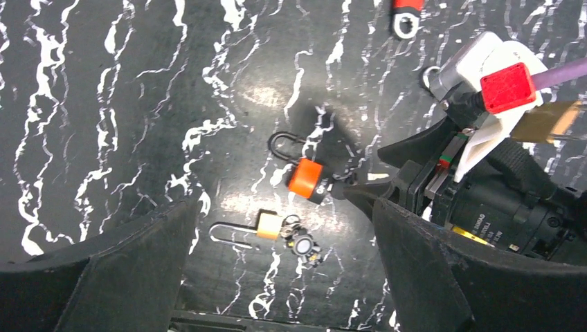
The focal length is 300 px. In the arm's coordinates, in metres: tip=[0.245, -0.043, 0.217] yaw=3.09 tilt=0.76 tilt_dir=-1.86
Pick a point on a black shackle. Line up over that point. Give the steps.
Black shackle: at (286, 135)
Spot straight below the gripper: (247, 159)
Error right in the image ≈ 0.047 m
Error up in the image ≈ 0.028 m
Image right, in the arm's axes = (cos(yaw), sin(yaw)) = (cos(3.09), sin(3.09)) = (-0.999, 0.052)
Image up, in the arm's axes = (-sin(yaw), cos(yaw)) = (-0.052, -0.999)
Move = error right × image right + error up × image up = 0.047 × (-0.999, 0.052) + 0.028 × (-0.052, -0.999) = (-0.048, -0.026) m
New position = tip + move = (0.245, -0.043) + (-0.048, -0.026) = (0.197, -0.069) m
Length of the move = √((-0.048)² + (-0.026)²) = 0.055 m
Lined up before the move (within 0.02 m)? 0.055 ≥ 0.02, so no
